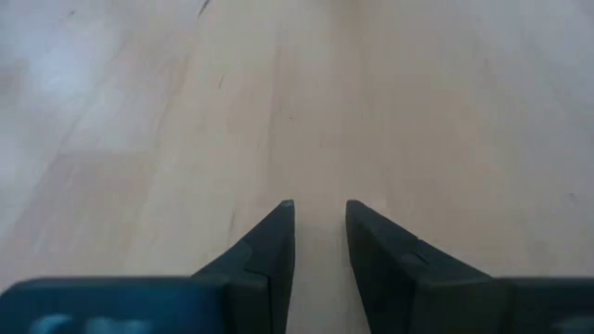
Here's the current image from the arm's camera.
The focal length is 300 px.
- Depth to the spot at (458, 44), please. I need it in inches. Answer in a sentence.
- Along the camera's viewing axis, the spot at (458, 44) is 6.5 inches out.
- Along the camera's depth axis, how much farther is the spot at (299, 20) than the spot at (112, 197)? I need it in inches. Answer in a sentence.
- The extra depth of the spot at (299, 20) over the spot at (112, 197) is 2.4 inches.
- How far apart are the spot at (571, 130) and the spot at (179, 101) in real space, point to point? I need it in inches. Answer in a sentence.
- From the spot at (571, 130) to the spot at (179, 101) it is 7.0 inches.
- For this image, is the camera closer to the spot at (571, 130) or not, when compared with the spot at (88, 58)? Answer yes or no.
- Yes
